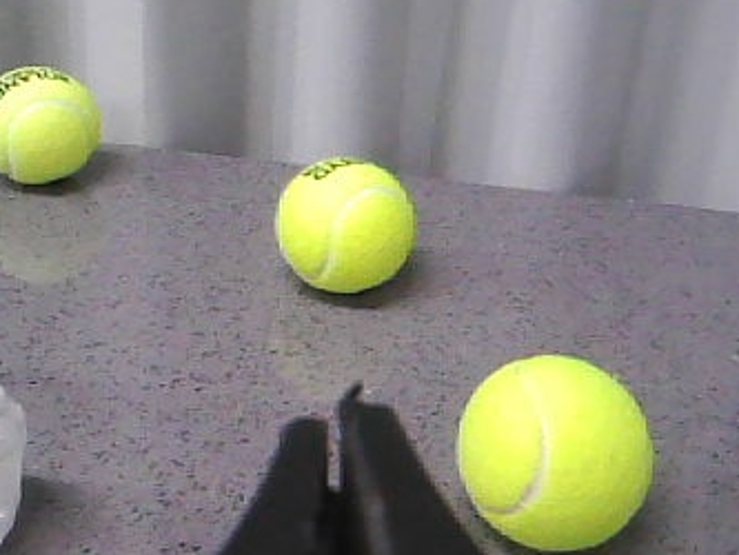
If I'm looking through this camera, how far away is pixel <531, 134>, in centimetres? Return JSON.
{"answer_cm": 66.0}
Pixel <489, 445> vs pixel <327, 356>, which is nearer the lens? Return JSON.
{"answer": "pixel <489, 445>"}
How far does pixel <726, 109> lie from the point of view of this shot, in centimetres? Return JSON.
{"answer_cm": 65.6}
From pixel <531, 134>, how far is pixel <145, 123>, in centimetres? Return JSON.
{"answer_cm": 23.5}
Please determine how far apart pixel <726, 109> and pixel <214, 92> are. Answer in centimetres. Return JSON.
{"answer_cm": 31.1}
